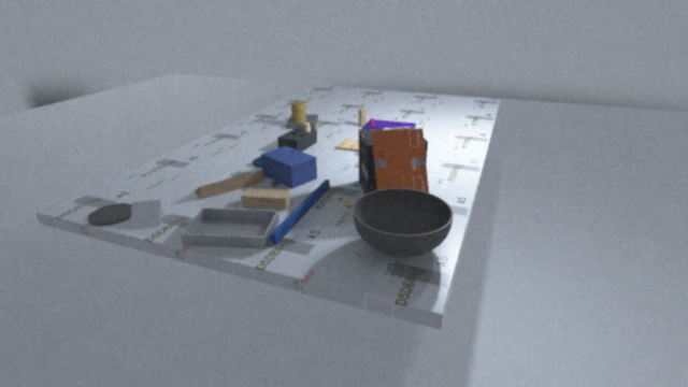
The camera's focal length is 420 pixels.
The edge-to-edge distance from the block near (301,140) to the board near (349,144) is 8 cm.
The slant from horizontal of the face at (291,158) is 0 degrees.
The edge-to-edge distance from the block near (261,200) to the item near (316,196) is 4 cm.
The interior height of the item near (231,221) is 2 cm.
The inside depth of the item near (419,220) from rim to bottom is 7 cm.
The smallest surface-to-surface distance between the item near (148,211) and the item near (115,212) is 1 cm.
